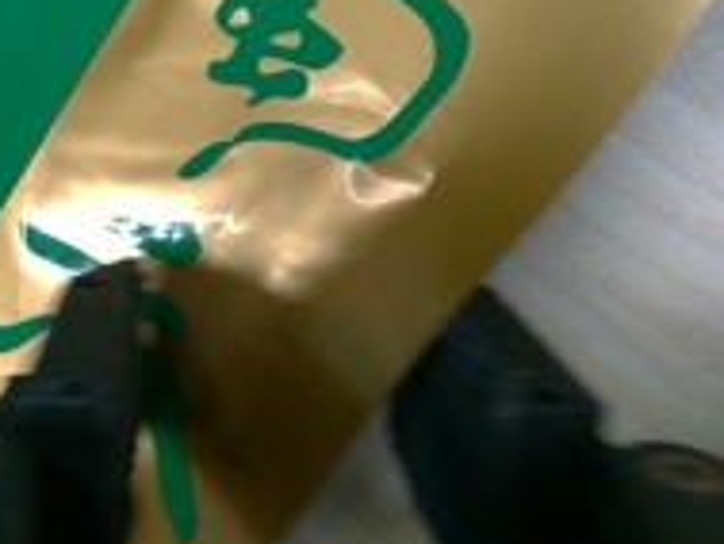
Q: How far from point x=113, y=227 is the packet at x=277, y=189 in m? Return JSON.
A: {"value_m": 0.018}
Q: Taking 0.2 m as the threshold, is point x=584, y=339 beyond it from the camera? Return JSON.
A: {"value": false}
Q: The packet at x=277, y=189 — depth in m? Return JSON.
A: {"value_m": 0.084}
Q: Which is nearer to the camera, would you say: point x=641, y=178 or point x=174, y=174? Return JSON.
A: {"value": "point x=174, y=174"}
